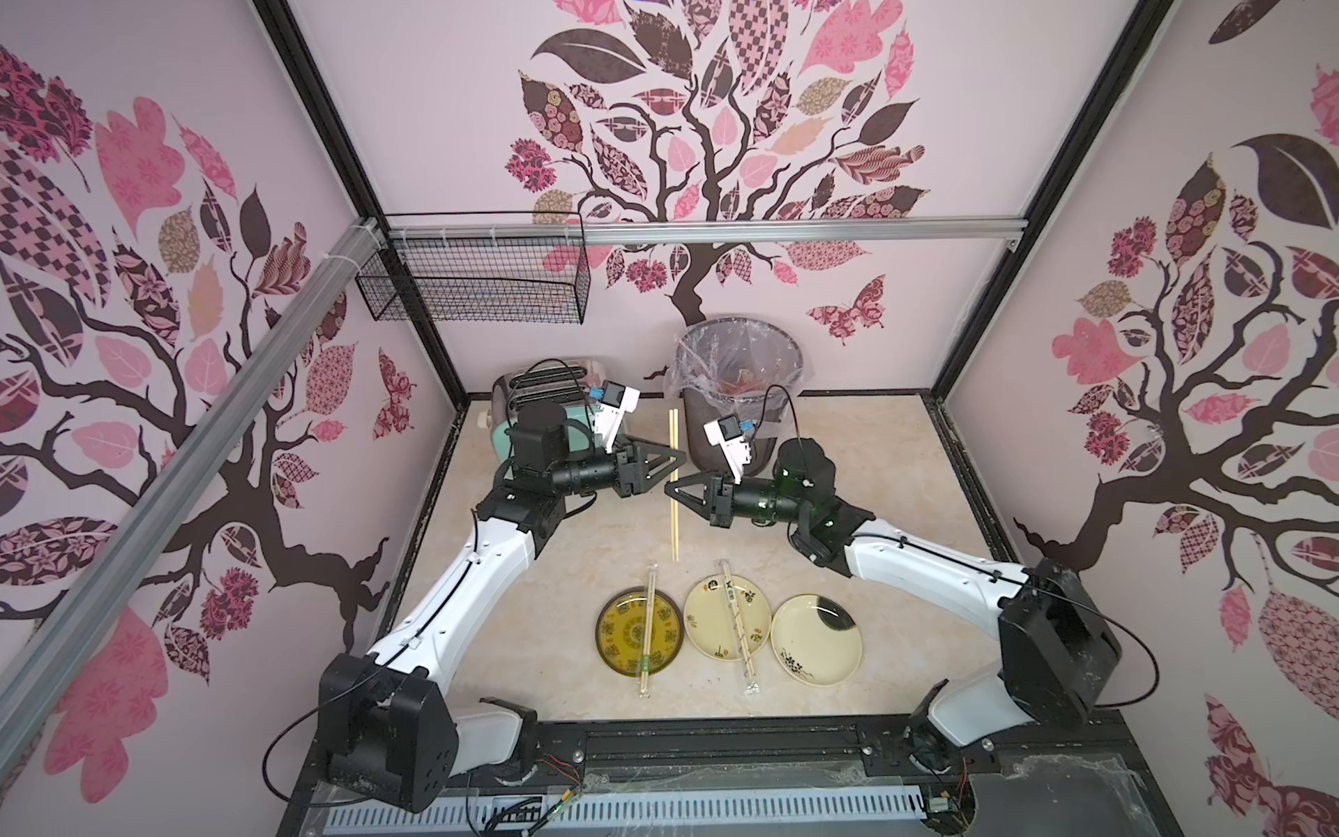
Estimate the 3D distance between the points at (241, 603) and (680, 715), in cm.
62.4
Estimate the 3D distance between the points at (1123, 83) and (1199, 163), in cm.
20.2
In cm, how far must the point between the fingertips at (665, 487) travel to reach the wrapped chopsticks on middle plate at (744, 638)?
31.7
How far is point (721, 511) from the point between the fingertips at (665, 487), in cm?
10.0
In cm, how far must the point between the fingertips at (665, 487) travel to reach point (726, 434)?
12.1
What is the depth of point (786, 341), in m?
0.963
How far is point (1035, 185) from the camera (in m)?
0.909
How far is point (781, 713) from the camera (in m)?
0.803
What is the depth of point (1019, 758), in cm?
75.4
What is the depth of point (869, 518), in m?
0.619
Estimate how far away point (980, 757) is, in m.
0.751
